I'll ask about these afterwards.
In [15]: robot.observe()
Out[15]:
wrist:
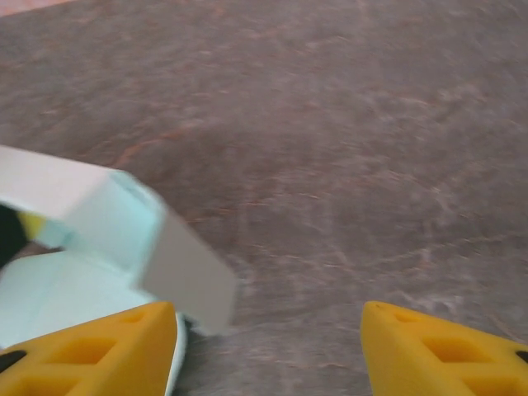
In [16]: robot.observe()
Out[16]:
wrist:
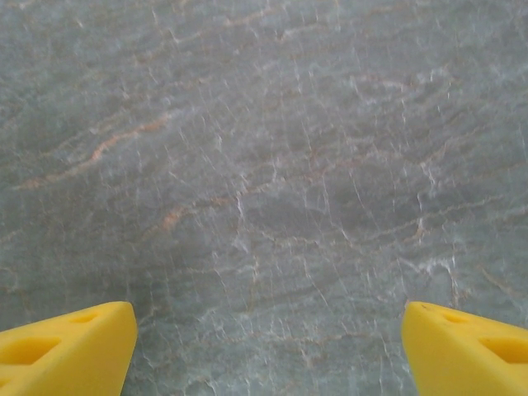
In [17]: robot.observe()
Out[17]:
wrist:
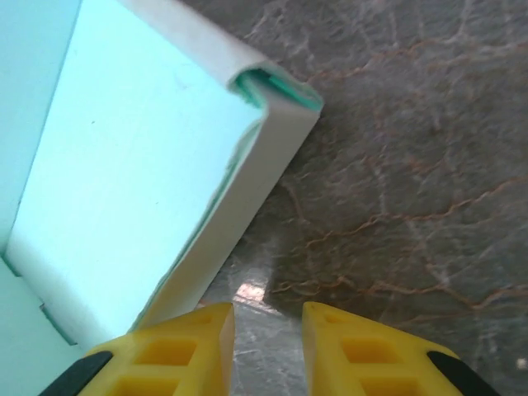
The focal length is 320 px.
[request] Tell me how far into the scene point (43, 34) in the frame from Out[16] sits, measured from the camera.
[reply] Its depth is about 40 cm.
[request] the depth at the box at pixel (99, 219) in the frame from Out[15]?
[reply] Close to 17 cm.
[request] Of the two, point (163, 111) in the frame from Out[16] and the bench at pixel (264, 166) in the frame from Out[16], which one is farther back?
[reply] Point (163, 111) in the frame from Out[16], it's more distant.
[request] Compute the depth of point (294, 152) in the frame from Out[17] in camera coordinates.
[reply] It's roughly 9 cm from the lens.
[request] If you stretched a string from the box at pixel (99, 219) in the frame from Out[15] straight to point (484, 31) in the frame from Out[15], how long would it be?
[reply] It's about 31 cm.
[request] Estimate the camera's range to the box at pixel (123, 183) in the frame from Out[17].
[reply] Roughly 12 cm.
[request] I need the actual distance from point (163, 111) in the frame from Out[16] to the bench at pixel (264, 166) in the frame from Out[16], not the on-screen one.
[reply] ~12 cm
